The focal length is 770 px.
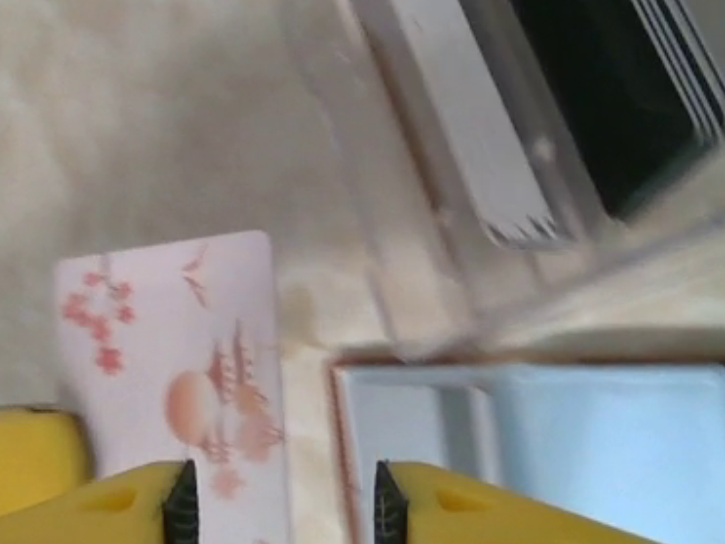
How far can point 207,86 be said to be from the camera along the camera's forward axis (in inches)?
12.56

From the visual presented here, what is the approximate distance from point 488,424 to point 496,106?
12.3 cm

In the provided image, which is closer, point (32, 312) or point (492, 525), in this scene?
point (492, 525)

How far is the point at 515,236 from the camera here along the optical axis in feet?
0.450

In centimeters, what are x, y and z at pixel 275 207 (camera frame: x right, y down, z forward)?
(-3.4, -2.5, 29.5)

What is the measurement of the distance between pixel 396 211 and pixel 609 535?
0.588 feet

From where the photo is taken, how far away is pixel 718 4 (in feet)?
0.562

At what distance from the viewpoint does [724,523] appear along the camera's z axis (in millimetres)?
188

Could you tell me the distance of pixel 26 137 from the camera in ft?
1.581

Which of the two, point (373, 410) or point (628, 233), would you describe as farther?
point (373, 410)

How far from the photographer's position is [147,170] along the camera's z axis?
0.366m

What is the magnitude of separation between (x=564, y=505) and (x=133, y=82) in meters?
0.273

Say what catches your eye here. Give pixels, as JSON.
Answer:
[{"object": "blossom-printed card", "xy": [190, 340]}]

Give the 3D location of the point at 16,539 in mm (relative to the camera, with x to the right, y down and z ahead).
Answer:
(-32, 25, 70)

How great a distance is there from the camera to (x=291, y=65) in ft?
0.911

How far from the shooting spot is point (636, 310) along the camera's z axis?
196 mm

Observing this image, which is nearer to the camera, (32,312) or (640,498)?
(640,498)

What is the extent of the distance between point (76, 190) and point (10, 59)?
0.441 feet
